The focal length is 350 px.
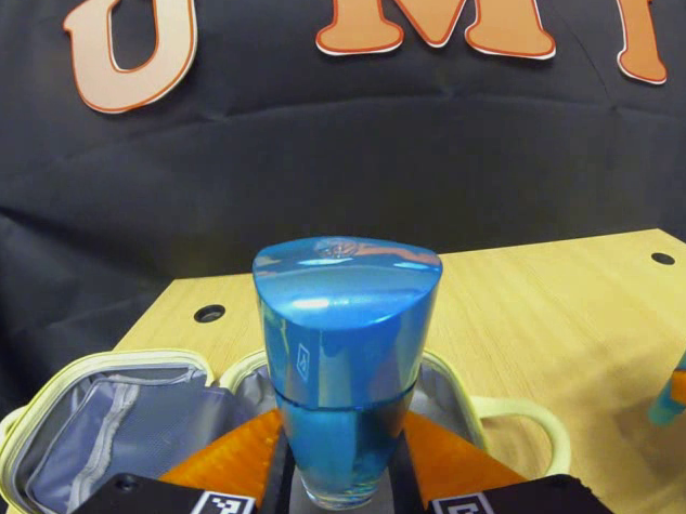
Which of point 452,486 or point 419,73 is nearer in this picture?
point 452,486

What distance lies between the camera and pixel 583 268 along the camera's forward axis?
0.489 metres

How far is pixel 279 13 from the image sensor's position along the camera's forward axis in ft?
1.199

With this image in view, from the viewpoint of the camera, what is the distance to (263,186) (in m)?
0.535

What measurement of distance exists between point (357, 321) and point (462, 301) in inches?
17.83

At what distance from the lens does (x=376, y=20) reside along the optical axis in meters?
0.372

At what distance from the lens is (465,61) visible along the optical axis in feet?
1.334

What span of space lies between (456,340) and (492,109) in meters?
0.390

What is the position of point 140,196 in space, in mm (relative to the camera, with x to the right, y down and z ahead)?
(-362, -122, 530)

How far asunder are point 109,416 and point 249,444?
31.6 centimetres

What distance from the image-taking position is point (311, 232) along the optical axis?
58.8 cm

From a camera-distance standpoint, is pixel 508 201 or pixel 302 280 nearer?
pixel 302 280

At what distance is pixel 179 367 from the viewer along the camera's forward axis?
343 millimetres

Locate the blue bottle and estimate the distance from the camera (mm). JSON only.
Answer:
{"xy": [345, 346], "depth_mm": 67}

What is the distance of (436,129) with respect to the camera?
0.477 m

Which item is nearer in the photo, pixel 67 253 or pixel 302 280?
pixel 302 280

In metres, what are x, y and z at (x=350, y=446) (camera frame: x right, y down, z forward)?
(0.002, 0.064, 0.088)

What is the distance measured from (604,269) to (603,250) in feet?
0.298

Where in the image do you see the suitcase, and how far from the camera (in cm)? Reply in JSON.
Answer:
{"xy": [127, 424], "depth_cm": 26.9}
